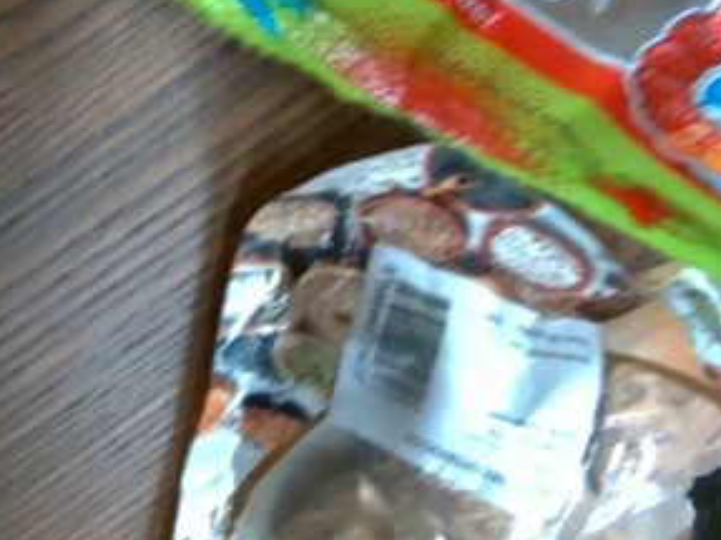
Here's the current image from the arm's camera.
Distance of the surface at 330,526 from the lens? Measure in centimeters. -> approximately 17.4 centimeters
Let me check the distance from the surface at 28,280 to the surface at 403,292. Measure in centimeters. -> approximately 7.0 centimeters
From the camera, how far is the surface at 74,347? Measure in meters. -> approximately 0.154 meters
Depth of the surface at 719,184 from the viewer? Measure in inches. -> approximately 5.1 inches
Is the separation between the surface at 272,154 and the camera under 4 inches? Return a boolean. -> false
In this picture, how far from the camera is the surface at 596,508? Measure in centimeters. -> approximately 16.8 centimeters
